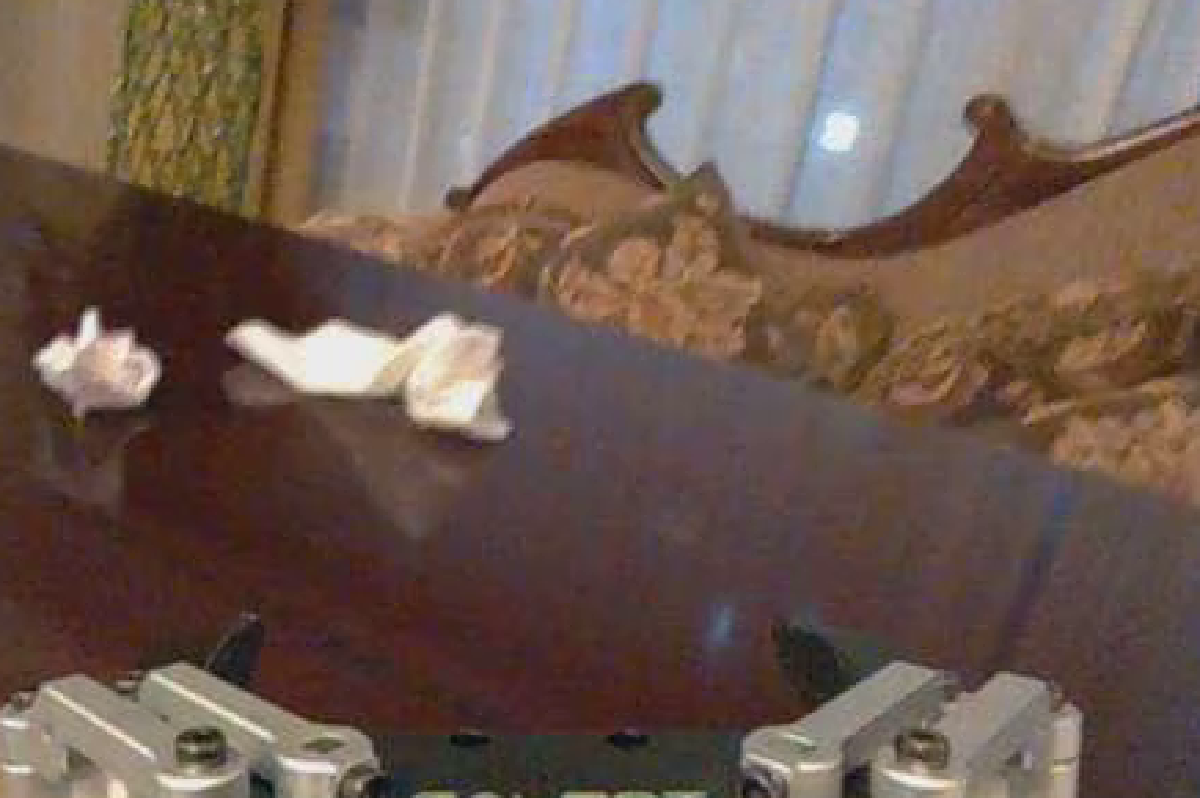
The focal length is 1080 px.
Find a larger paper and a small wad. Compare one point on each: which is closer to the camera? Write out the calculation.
Larger paper: at (378, 370), depth: about 44.2 cm
Small wad: at (100, 364), depth: about 39.5 cm
Comparison: 39.5 < 44.2
Answer: small wad
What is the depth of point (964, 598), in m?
0.373
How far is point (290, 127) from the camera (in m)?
2.943
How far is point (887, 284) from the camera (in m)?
1.671
